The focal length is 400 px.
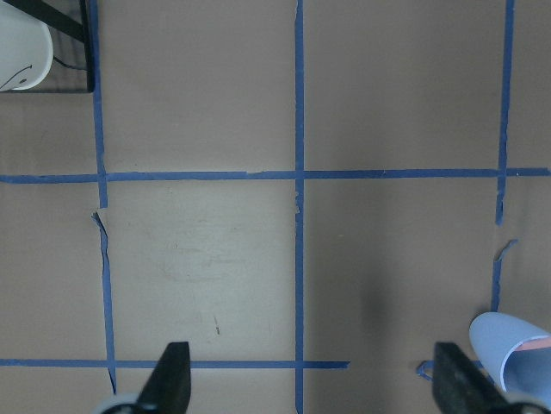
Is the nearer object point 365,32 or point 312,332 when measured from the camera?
point 365,32

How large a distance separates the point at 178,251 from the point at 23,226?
0.639ft

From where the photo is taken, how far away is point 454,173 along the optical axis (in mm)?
474

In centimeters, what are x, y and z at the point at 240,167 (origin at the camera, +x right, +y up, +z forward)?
(-4.5, 4.9, 48.0)

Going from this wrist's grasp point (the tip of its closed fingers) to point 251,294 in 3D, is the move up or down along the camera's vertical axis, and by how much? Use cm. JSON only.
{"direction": "down", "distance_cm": 4.9}

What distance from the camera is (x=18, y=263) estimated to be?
0.498 metres

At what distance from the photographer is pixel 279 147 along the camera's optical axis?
0.476 m

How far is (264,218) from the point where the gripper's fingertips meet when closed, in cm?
32.9

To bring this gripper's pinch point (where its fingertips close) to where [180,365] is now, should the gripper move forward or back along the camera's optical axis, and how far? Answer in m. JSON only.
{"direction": "back", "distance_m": 0.030}

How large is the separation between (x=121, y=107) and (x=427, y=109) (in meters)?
0.361

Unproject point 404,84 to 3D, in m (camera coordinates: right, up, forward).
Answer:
(0.147, 0.145, 0.465)

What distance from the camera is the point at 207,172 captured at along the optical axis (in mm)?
481

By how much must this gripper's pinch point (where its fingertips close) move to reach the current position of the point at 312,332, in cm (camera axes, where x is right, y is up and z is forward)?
(3.1, -9.7, 33.7)

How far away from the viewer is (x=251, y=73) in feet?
1.536

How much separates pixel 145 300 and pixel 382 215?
31.1 cm

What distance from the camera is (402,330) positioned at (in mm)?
494

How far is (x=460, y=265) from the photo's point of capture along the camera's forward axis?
1.590 ft

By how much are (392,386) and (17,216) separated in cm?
51.2

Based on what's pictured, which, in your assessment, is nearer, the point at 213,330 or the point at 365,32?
the point at 365,32

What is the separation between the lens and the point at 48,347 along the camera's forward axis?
508mm

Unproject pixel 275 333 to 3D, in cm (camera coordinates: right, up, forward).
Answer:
(-0.3, -15.6, 49.9)

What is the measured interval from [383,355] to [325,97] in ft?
1.062

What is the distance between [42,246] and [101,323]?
121 millimetres

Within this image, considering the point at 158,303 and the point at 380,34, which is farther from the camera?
the point at 158,303

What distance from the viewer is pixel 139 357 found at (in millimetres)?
507
